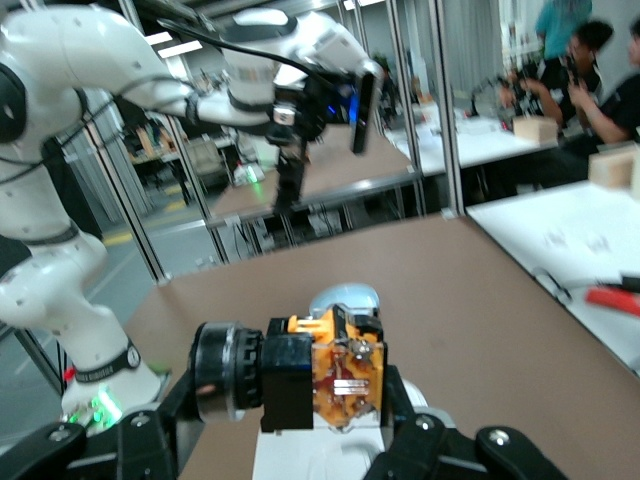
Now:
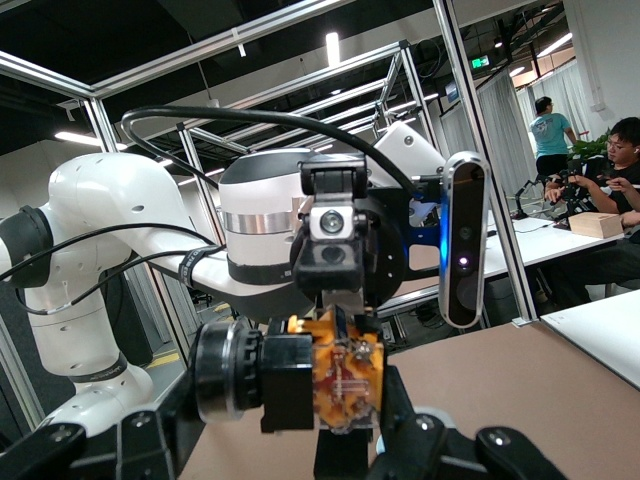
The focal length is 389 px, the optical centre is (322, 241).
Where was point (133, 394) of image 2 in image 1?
[89, 258]
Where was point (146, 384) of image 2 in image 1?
[100, 250]
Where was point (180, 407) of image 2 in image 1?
on the gripper
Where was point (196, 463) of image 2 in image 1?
[151, 323]
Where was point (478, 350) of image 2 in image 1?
[408, 236]
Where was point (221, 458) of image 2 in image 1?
[174, 319]
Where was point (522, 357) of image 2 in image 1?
[443, 243]
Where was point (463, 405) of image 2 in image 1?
[386, 280]
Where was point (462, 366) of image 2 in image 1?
[392, 249]
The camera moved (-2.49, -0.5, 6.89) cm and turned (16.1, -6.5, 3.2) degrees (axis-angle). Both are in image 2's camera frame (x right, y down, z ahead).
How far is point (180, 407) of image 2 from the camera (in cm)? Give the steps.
In image 1: it moves with the camera, so can't triangulate
Depth by eye ≈ 12.3 cm
